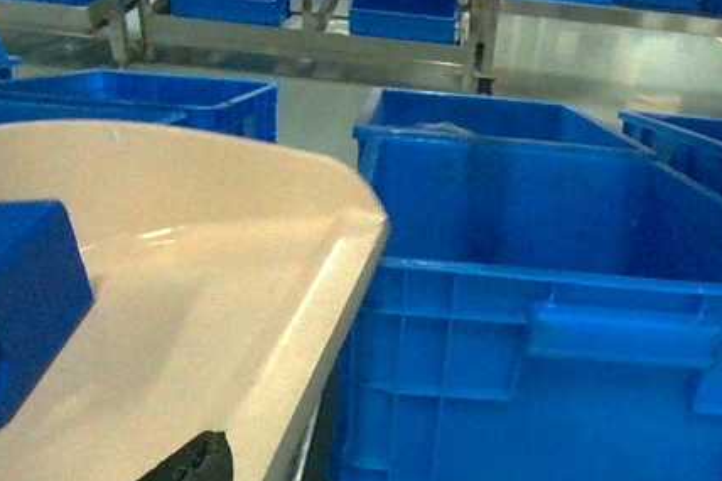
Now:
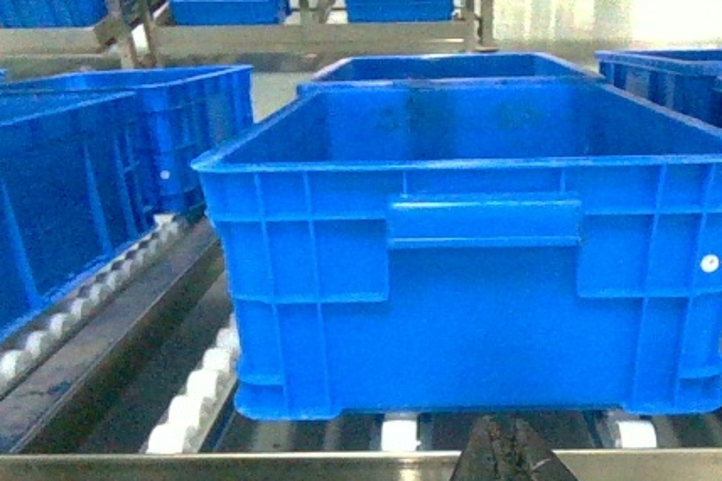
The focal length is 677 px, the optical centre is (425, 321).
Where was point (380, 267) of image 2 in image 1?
[508, 368]
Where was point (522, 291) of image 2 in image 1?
[640, 401]
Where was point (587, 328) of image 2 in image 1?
[694, 439]
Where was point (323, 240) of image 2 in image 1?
[457, 338]
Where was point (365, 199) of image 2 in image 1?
[508, 304]
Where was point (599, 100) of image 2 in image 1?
[657, 180]
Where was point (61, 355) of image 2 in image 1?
hidden
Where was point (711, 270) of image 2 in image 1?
out of view
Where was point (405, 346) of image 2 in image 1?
[517, 443]
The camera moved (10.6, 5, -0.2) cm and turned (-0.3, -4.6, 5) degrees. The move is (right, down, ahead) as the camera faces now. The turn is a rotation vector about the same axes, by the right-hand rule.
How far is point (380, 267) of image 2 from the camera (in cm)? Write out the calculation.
Match in image 1: (508, 368)
Lens distortion: small
With the camera's turn undone = (508, 368) rotated by (0.3, 4.6, -5) degrees = (567, 355)
Disparity in x = 567 − 380 = 187 px
Pixels from centre = 567 − 425 = 142 px
Depth = (focal length × move right − pixels from centre × move ahead) / disparity = (677 × 10.6 − 142 × (-0.2)) / 187 = (7176.2 − (-28.4)) / 187 = 7204.6 / 187 = 38.5 cm
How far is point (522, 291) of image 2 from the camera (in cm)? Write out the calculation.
Match in image 1: (640, 401)
Lens distortion: small
With the camera's turn undone = (640, 401) rotated by (0.3, 4.6, -5) degrees = (708, 378)
Disparity in x = 708 − 522 = 186 px
Pixels from centre = 708 − 425 = 283 px
Depth = (focal length × move right − pixels from centre × move ahead) / disparity = (677 × 10.6 − 283 × (-0.2)) / 186 = (7176.2 − (-56.6)) / 186 = 7232.8 / 186 = 38.9 cm
